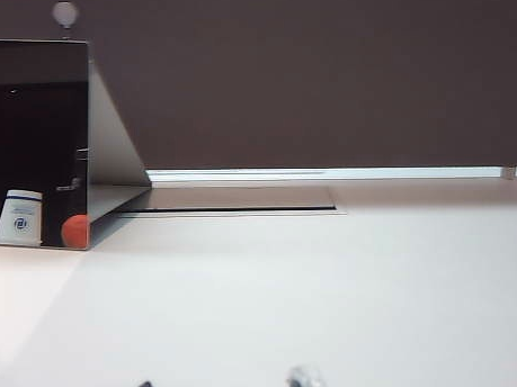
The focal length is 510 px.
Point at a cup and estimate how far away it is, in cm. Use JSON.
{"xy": [19, 224], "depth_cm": 59.2}
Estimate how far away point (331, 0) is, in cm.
73.2
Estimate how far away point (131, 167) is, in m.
0.739
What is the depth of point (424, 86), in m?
0.786
